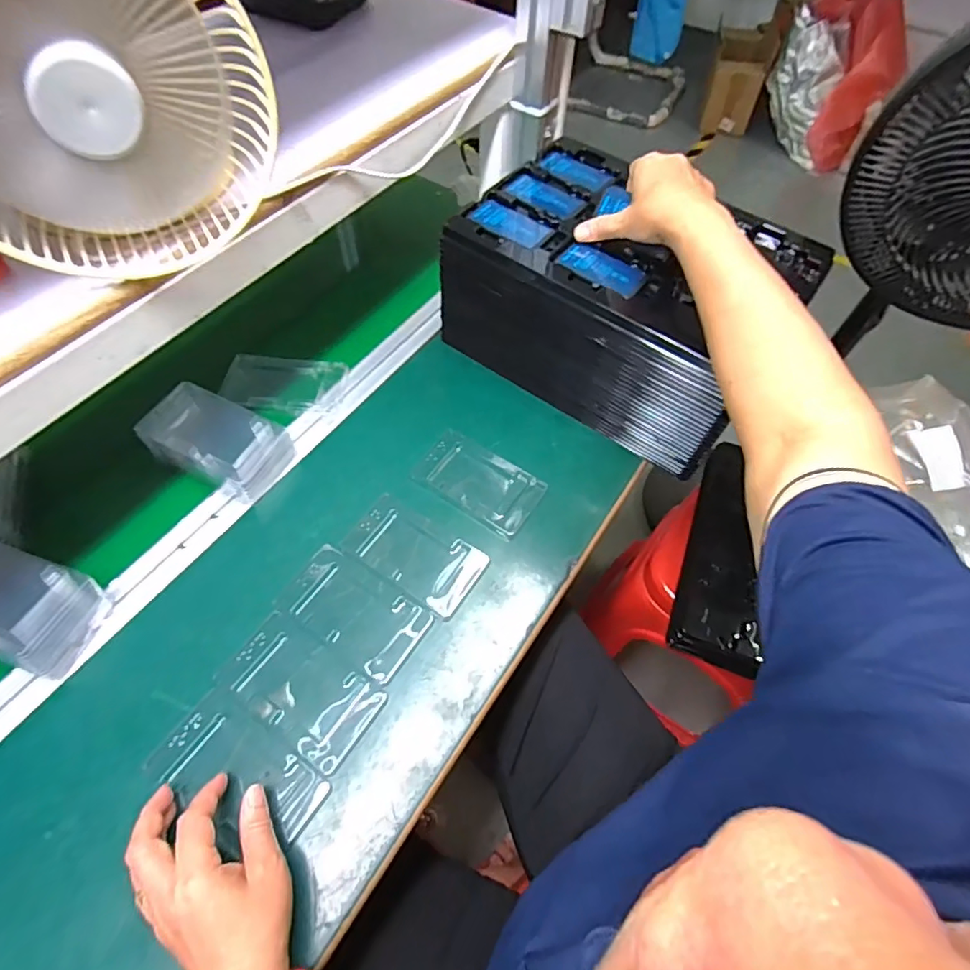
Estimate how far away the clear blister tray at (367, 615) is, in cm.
49.2
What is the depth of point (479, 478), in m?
0.565
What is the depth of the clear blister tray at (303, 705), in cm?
45.6
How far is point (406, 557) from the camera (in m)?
0.518
